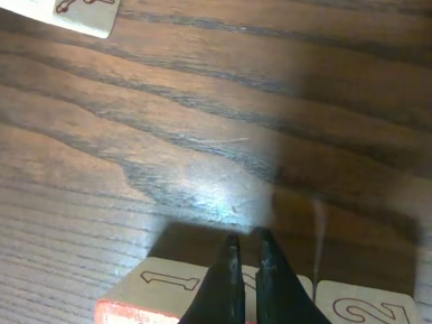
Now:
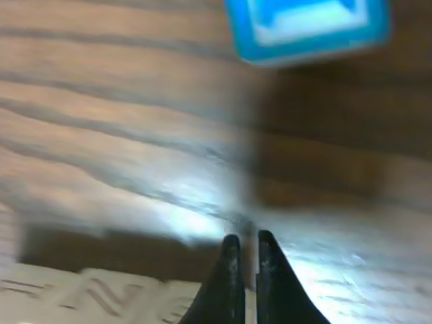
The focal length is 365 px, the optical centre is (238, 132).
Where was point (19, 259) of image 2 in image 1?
[153, 250]
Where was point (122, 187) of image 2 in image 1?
[281, 184]
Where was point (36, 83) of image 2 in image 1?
[201, 73]
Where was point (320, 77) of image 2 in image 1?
out of view
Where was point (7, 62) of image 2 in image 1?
[172, 50]
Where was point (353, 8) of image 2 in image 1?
out of view
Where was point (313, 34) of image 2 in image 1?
out of view
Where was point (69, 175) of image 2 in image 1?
[224, 168]
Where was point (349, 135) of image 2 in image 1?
out of view
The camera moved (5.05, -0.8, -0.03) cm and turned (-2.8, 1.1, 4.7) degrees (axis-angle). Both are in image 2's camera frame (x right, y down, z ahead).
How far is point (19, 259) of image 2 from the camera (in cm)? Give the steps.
Same point in image 1: (153, 250)
Lens distortion: small
Without the rotation = (153, 250) rotated by (2.8, -1.1, -4.7) degrees = (156, 238)
Parallax in x = 156 - 19 = 137 px
Pixels from centre = 156 - 238 = -82 px
Depth = (focal length * move right - pixels from centre * move ahead) / parallax = (365 * 5.05 - (-82) * (-0.03)) / 137 = (1843.25 - 2.46) / 137 = 1840.79 / 137 = 13.4 cm
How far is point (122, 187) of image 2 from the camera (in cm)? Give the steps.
Same point in image 1: (281, 184)
Lens distortion: small
Without the rotation = (281, 184) rotated by (2.8, -1.1, -4.7) degrees = (277, 162)
Parallax in x = 277 - 122 = 155 px
Pixels from centre = 277 - 238 = 39 px
Depth = (focal length * move right - pixels from centre * move ahead) / parallax = (365 * 5.05 - 39 * (-0.03)) / 155 = (1843.25 - (-1.17)) / 155 = 1844.42 / 155 = 11.9 cm
